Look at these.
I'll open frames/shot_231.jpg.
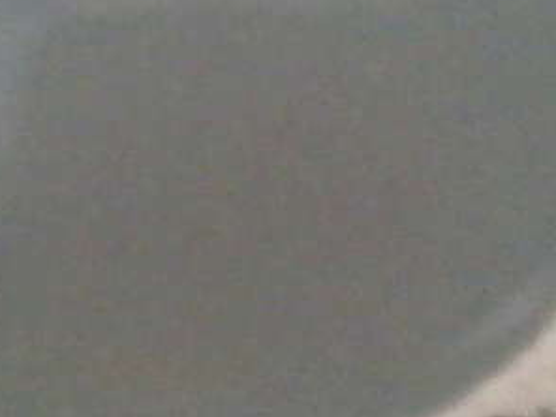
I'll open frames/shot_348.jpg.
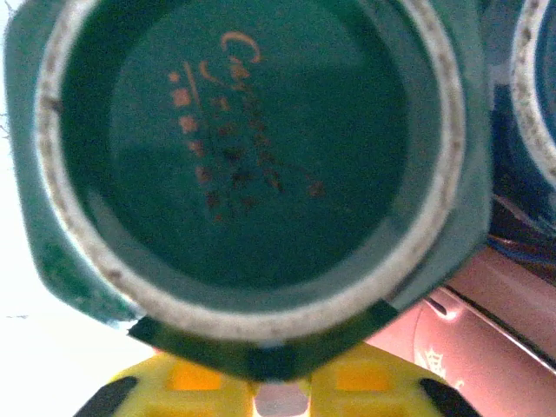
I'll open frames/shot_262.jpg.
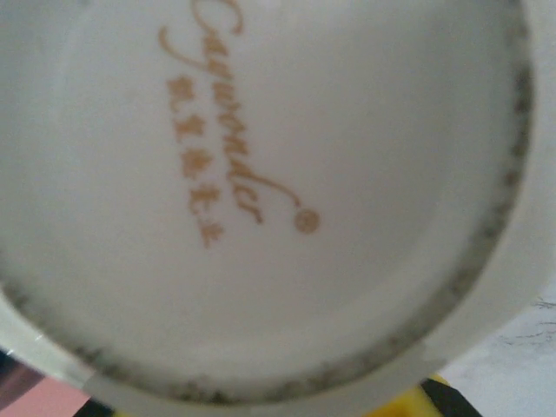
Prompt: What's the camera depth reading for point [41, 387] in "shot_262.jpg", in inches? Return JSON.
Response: {"value_in": 5.6}

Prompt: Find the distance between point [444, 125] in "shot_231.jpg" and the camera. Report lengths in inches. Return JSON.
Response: {"value_in": 2.5}

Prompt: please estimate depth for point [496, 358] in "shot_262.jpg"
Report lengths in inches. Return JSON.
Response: {"value_in": 5.6}

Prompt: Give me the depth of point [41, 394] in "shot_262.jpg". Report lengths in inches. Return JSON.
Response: {"value_in": 5.6}

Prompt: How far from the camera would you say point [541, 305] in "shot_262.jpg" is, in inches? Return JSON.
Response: {"value_in": 5.5}

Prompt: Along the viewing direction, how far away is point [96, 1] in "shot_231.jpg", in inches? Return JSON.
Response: {"value_in": 2.3}

